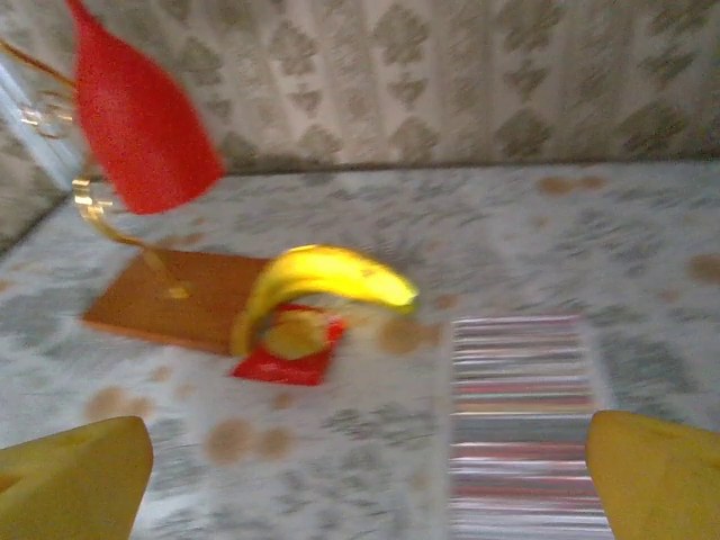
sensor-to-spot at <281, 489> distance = 327 mm
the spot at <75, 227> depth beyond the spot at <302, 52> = 122 mm
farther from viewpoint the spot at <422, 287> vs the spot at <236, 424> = the spot at <422, 287>
